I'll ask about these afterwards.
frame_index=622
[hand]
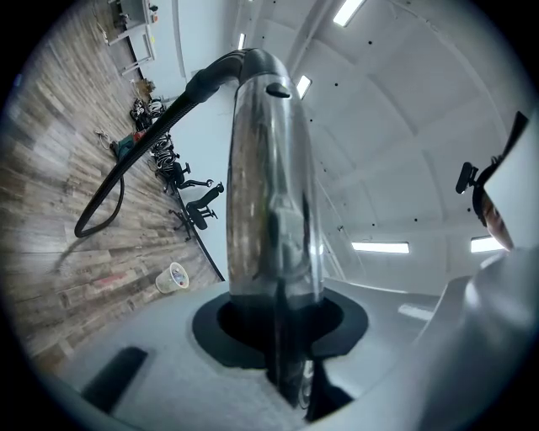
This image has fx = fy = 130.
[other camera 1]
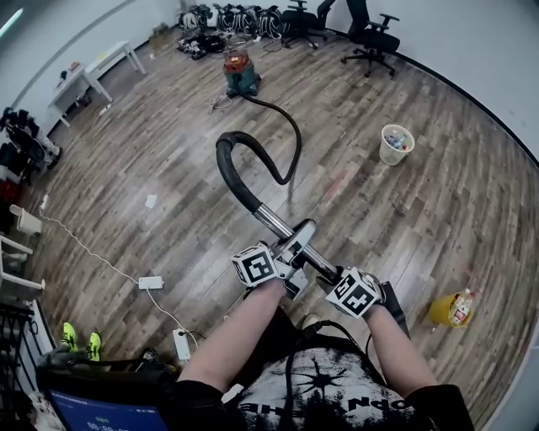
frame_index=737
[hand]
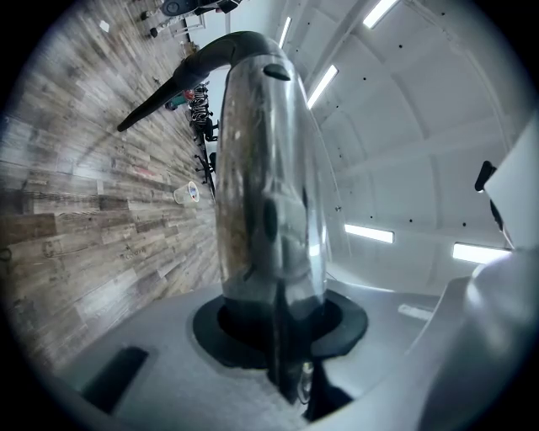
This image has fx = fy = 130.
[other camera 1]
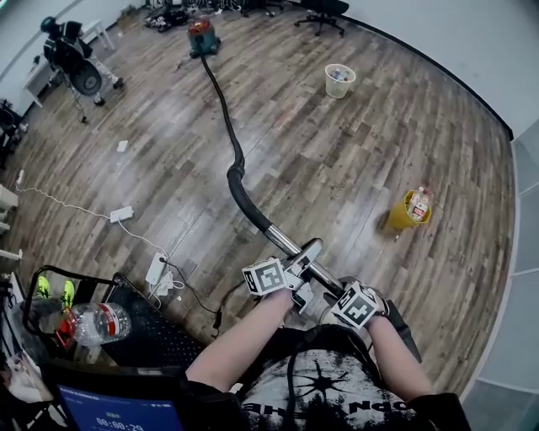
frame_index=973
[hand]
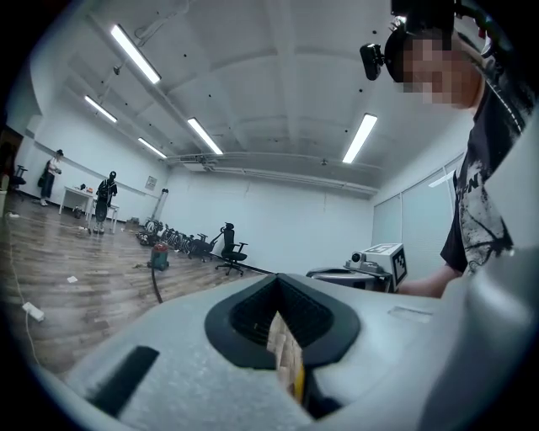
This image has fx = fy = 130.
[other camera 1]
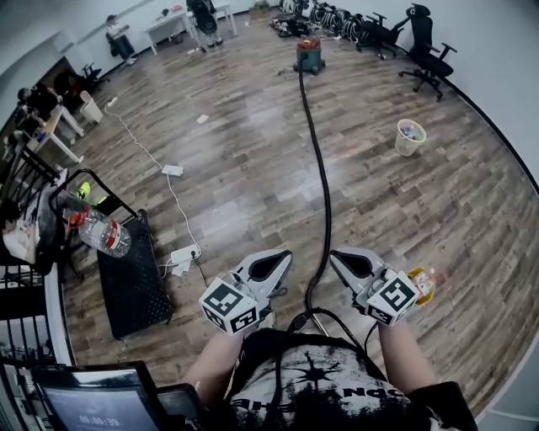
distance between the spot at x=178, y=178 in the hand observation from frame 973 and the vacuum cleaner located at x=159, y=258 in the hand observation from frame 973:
4.41 m.
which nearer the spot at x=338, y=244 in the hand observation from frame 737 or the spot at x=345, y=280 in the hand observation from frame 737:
The spot at x=345, y=280 in the hand observation from frame 737.
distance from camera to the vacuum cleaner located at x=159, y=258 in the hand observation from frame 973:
1.72 m.
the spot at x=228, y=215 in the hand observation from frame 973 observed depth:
3.92 m.
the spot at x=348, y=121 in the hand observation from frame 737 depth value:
2.54 m.
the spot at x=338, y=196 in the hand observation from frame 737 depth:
2.99 m.
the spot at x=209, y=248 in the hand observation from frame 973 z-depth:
3.27 m.
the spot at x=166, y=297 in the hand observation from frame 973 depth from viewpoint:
1.14 m.
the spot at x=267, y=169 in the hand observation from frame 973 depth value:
3.80 m.
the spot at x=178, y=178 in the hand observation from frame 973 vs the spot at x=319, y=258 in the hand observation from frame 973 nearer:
The spot at x=319, y=258 in the hand observation from frame 973.
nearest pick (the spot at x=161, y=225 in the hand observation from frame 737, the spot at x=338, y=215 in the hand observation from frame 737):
The spot at x=161, y=225 in the hand observation from frame 737.
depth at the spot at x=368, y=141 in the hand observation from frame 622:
2.00 m.
